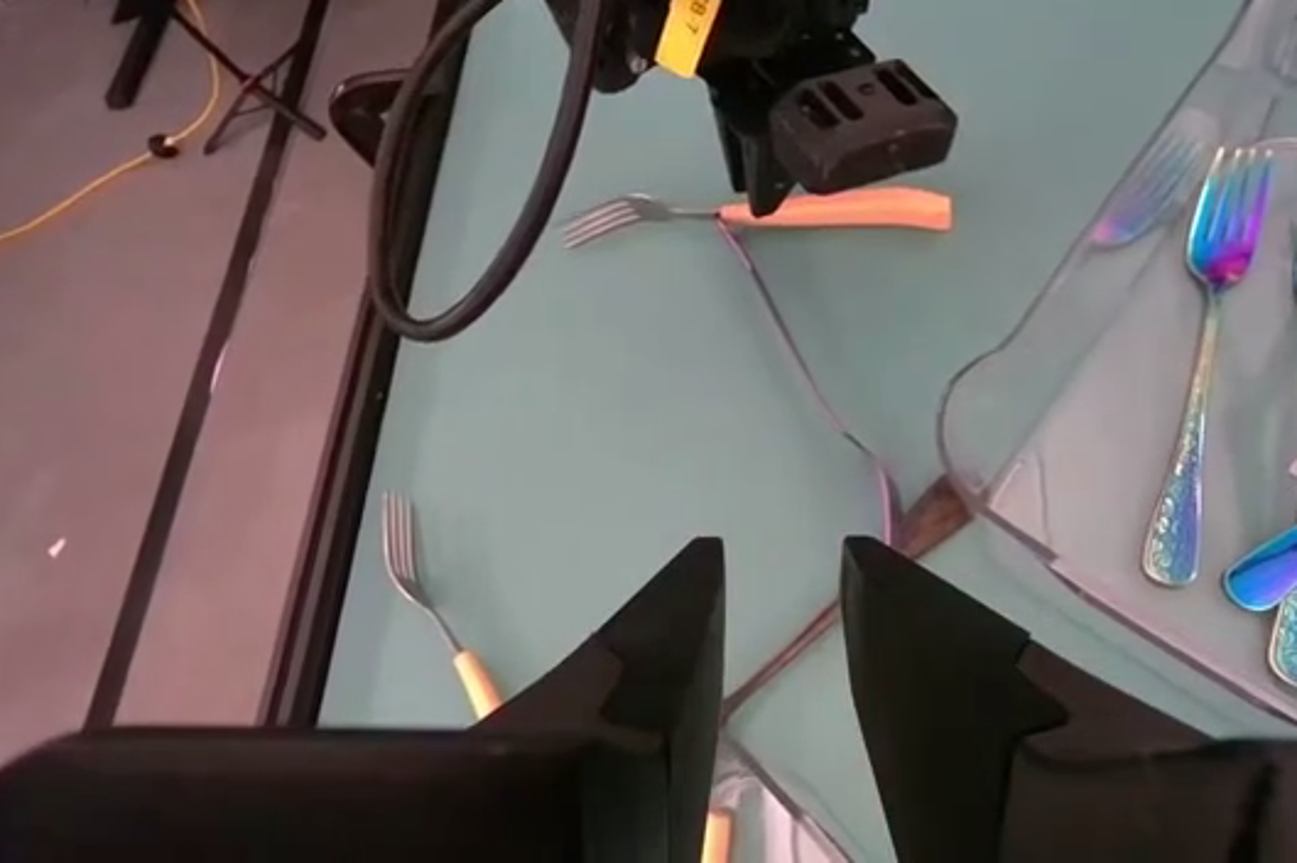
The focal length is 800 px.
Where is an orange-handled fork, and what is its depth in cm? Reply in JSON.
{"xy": [891, 204], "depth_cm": 36.5}
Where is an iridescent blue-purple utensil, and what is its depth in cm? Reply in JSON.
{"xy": [1273, 570], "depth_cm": 27.0}
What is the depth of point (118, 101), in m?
2.293
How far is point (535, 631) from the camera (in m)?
0.352
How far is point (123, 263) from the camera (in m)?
1.993
